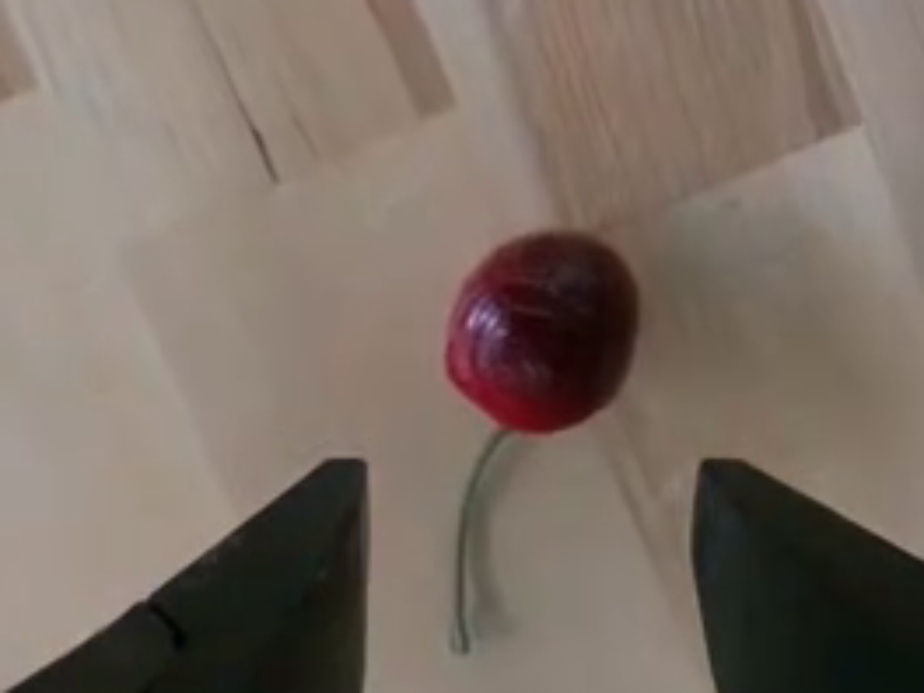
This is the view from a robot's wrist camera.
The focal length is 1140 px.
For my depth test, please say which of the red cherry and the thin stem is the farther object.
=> the thin stem
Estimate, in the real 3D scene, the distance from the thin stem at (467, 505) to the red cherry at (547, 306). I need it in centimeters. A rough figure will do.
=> about 4 cm
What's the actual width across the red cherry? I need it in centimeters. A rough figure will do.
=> about 2 cm
